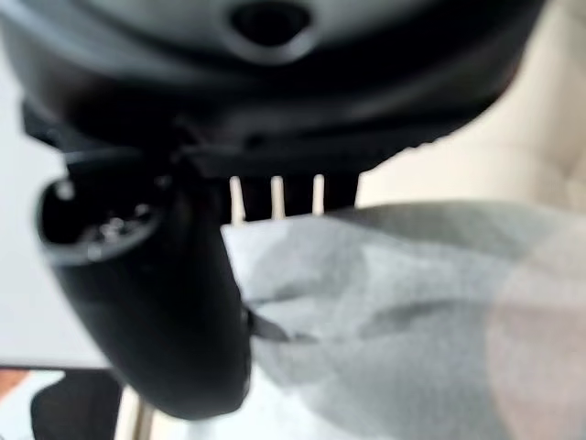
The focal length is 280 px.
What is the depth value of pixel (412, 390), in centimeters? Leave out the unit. 10.0
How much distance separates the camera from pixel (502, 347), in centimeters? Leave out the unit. 9.8
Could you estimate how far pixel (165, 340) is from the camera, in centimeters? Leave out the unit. 6.5
